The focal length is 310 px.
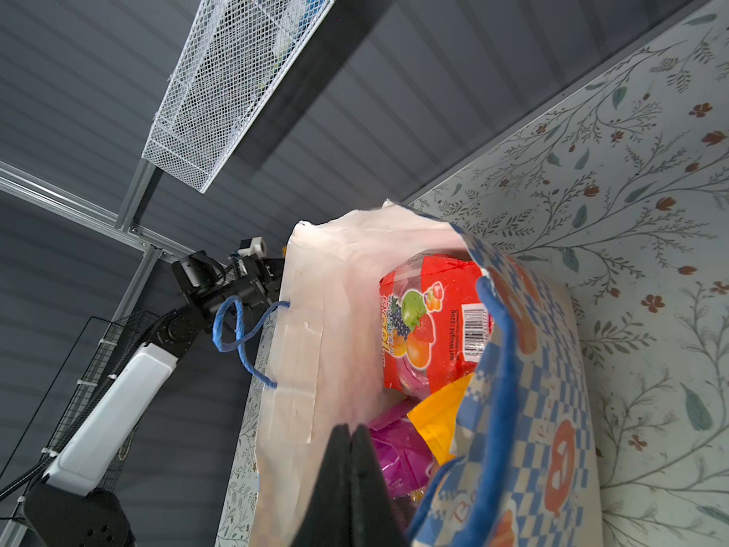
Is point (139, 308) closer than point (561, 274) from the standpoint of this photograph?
No

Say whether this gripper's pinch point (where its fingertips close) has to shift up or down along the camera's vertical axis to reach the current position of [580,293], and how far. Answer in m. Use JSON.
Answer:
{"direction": "up", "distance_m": 0.027}

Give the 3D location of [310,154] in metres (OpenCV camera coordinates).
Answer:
(-0.113, -0.231, 0.627)

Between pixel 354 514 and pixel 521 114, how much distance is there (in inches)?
25.24

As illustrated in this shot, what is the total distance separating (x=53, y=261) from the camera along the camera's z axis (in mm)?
698

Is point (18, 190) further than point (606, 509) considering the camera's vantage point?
Yes

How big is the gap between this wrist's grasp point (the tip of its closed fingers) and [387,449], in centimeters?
21.8

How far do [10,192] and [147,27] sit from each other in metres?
0.576

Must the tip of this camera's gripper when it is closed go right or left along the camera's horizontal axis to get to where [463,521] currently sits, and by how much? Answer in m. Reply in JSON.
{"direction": "right", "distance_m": 0.048}

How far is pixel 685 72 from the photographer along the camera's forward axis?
0.372m

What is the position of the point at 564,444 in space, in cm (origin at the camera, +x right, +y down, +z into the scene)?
(12.3, 9.9, 19.7)

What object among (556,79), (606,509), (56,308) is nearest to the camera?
(606,509)

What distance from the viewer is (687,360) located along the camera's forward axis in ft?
0.937

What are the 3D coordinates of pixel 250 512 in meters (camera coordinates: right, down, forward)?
(-0.250, 0.486, 0.667)

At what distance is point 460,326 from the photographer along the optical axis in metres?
0.274

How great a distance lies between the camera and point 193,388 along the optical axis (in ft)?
2.713

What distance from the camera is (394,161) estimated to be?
2.087ft

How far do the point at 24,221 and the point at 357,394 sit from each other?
0.896m

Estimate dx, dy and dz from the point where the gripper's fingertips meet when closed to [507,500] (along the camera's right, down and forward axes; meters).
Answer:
(0.074, 0.054, 0.058)

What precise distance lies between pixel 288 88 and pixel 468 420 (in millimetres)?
552

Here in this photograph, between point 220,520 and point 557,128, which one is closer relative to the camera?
point 557,128

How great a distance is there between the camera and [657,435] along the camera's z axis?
0.924 ft

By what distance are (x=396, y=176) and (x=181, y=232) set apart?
623 millimetres

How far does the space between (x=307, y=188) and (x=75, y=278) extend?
0.605 meters

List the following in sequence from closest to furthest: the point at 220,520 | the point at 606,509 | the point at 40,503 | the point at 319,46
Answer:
1. the point at 606,509
2. the point at 40,503
3. the point at 319,46
4. the point at 220,520

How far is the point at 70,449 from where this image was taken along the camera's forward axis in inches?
14.65

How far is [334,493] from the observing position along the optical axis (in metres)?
0.067
